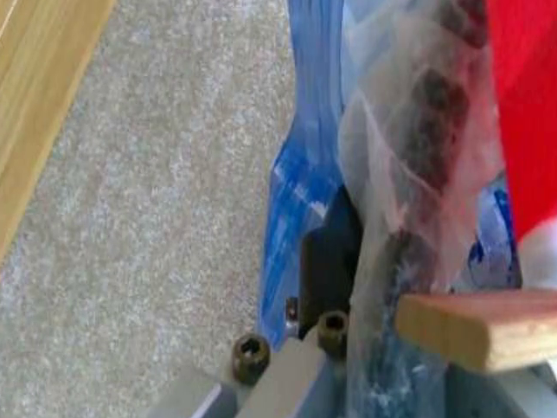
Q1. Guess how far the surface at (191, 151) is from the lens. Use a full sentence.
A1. The surface at (191, 151) is at a depth of 402 mm.

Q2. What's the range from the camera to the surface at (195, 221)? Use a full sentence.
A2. The camera is separated from the surface at (195, 221) by 393 mm.

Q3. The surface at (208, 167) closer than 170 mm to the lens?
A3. no

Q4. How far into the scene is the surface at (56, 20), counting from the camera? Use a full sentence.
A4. In this image, the depth of the surface at (56, 20) is roughly 375 mm.

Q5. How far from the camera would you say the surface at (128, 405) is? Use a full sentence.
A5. In this image, the depth of the surface at (128, 405) is roughly 380 mm.

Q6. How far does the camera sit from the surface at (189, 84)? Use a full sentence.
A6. The distance between the camera and the surface at (189, 84) comes out to 410 mm.

